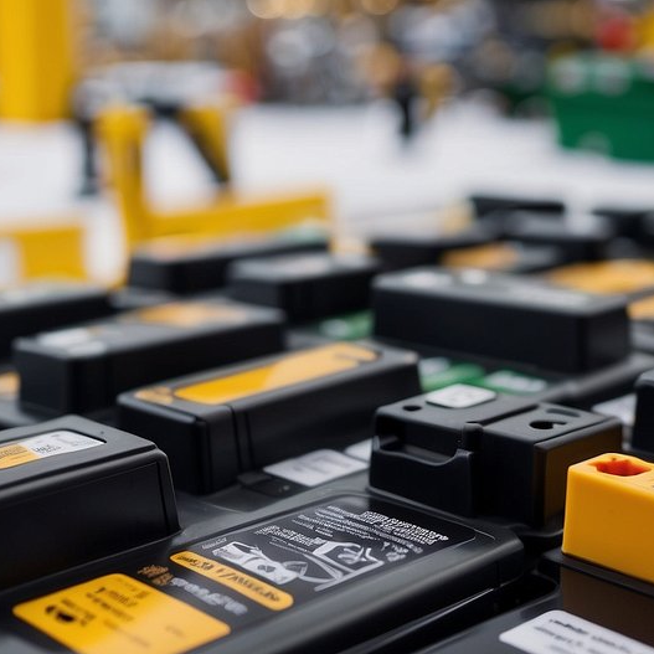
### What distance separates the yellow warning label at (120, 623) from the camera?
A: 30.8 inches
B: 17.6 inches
B

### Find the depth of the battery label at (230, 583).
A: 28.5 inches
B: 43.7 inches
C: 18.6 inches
C

